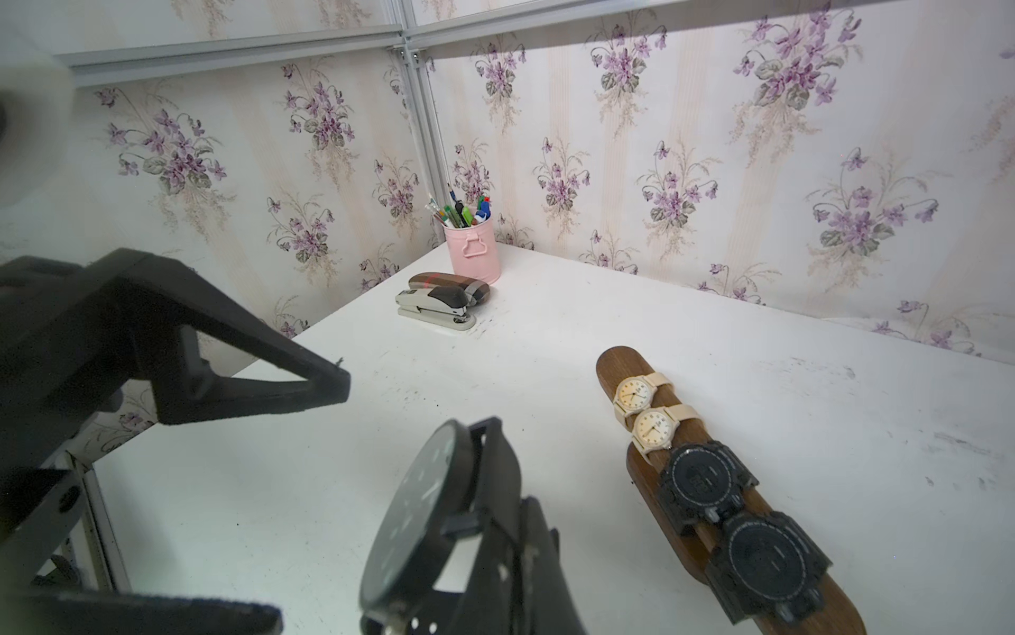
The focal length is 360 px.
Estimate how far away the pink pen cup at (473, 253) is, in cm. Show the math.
Real size ≈ 8.4 cm
Opposite edges: (450, 257), (496, 250)
Size in the image = sqrt((496 - 450)^2 + (257 - 250)^2) = 47 px
Distance = focal length * real size / size in the image = 360 * 8.4 / 47 = 64.3 cm
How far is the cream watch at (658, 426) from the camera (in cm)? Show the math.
Real size ≈ 5.2 cm
Opposite edges: (637, 449), (680, 404)
Size in the image = sqrt((680 - 637)^2 + (449 - 404)^2) = 62 px
Distance = focal length * real size / size in the image = 360 * 5.2 / 62 = 30.2 cm
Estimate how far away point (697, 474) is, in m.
0.26
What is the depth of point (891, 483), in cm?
32.8
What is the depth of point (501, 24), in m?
0.56
